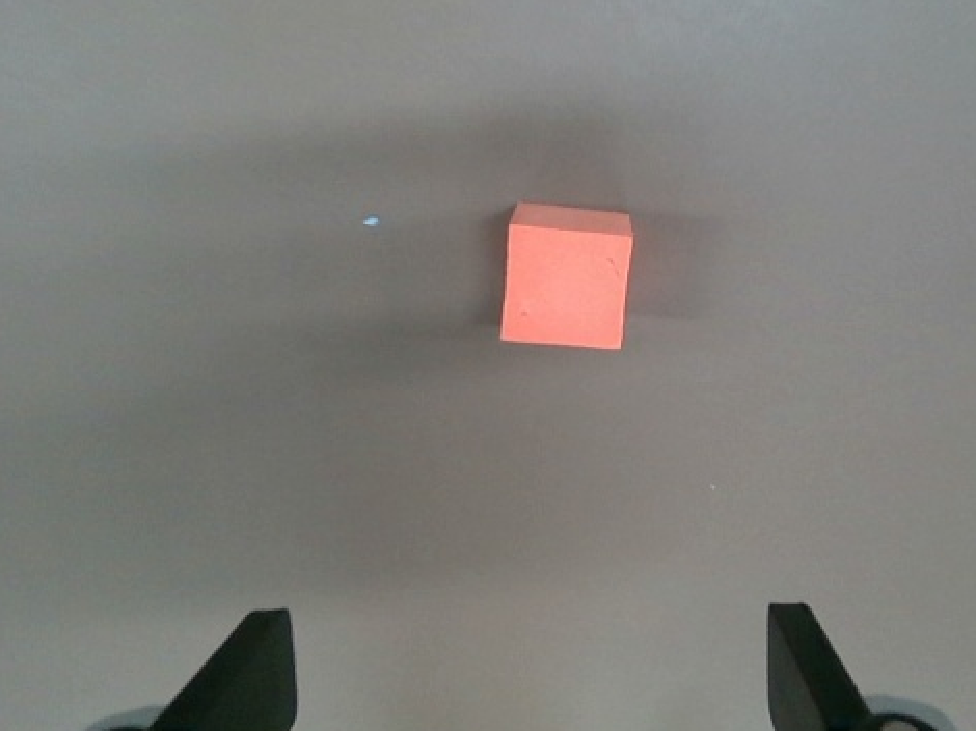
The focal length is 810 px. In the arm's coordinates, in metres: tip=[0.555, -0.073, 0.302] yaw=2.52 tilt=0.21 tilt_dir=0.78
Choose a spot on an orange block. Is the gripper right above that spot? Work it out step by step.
Orange block: at (567, 277)
Going straight down, the gripper lands at: (574, 287)
Offset right in the picture ≈ -0.003 m
Offset up in the picture ≈ 0.005 m
Picture right, in the arm's axes = (cos(yaw), sin(yaw)) = (cos(2.52), sin(2.52)) = (-0.813, 0.582)
Picture up, in the arm's axes = (-sin(yaw), cos(yaw)) = (-0.582, -0.813)
Move = offset right * picture right + offset up * picture up = -0.003 * (-0.813, 0.582) + 0.005 * (-0.582, -0.813) = (0.000, -0.006) m
New position = tip + move = (0.555, -0.073) + (0.000, -0.006) = (0.555, -0.079) m
Distance to move = sqrt(0.000^2 + (-0.006)^2) = 0.006 m
Lined up (within 0.02 m)? 0.006 < 0.02, so yes
